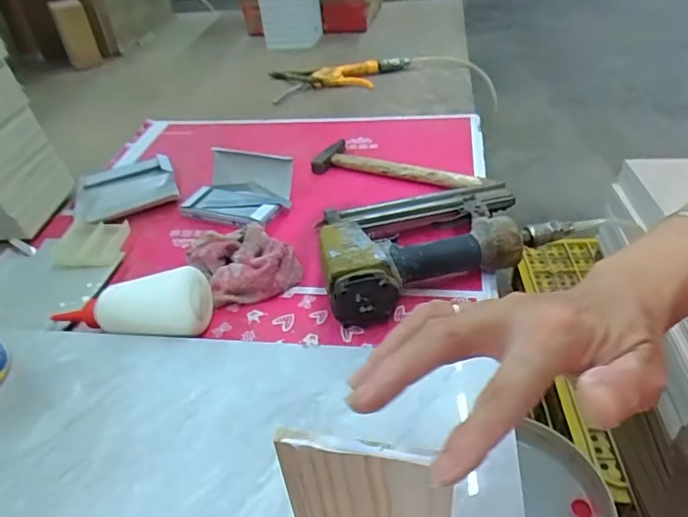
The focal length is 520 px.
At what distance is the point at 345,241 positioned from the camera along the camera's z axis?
1.623 ft

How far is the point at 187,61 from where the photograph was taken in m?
1.17

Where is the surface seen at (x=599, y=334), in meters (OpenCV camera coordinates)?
(0.118, 0.035, 0.241)

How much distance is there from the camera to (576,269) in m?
1.08

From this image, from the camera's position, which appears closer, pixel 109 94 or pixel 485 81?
pixel 485 81

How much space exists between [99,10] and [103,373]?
3.851 ft

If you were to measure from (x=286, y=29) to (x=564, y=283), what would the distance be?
32.37 inches

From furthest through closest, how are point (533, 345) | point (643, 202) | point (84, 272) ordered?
1. point (643, 202)
2. point (84, 272)
3. point (533, 345)

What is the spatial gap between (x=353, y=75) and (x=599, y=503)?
0.79 m

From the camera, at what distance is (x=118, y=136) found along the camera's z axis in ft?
3.86

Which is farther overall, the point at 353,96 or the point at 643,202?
the point at 353,96

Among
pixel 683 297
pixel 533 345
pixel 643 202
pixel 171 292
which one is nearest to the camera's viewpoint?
pixel 533 345

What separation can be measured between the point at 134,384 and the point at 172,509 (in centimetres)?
12.2

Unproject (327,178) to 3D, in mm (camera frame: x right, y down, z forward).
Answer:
(-22, -109, 714)

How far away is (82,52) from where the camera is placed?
1239 millimetres

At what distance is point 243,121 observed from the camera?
894 mm

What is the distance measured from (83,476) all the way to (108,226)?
36.1 cm

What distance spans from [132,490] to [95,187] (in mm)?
522

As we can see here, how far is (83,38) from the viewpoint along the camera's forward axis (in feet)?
3.96

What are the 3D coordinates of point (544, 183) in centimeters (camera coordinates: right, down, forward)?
(82.3, -30.9, 215.5)

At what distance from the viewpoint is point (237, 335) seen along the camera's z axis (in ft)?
1.65

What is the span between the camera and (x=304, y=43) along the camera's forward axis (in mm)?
1197

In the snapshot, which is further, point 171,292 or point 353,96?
point 353,96
